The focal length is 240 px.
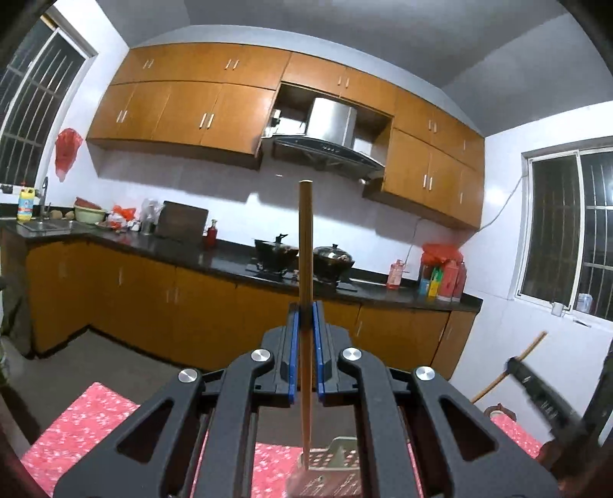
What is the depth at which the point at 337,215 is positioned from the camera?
6.381 feet

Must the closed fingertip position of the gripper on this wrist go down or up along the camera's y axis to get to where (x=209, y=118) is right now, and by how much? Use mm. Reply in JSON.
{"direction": "up", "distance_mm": 942}

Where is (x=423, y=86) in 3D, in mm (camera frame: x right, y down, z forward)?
(1086, -1505, 1608)

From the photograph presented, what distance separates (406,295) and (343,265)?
60.1 cm

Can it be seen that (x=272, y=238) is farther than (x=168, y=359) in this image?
Yes

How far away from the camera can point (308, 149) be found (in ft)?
4.747

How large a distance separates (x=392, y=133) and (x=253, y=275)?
1446mm

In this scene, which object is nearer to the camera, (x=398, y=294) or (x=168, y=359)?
(x=168, y=359)

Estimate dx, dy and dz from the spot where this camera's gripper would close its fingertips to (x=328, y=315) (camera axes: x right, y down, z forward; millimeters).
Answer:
(137, 369, 1264)

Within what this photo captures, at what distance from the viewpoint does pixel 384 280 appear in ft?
6.660

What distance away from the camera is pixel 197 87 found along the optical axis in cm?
132.5

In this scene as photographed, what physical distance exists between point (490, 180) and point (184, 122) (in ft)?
8.761

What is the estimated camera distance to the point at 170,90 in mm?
1292

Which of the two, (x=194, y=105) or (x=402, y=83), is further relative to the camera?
(x=402, y=83)

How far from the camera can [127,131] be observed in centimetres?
126.8

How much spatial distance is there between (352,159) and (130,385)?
2.012 metres

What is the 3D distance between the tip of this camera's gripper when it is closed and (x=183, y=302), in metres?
1.364

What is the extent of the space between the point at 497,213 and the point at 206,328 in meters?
2.478

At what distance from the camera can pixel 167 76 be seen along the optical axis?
4.158 feet

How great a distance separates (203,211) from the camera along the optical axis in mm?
1751

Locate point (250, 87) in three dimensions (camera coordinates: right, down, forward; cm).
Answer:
(-39.8, -116.2, 139.0)

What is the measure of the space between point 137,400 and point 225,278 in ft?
3.010

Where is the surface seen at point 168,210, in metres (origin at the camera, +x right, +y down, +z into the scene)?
(-1.116, -0.311, 1.673)

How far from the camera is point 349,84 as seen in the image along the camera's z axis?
1496 millimetres

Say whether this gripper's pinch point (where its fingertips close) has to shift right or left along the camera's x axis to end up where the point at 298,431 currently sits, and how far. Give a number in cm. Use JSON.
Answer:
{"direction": "left", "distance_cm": 4.2}
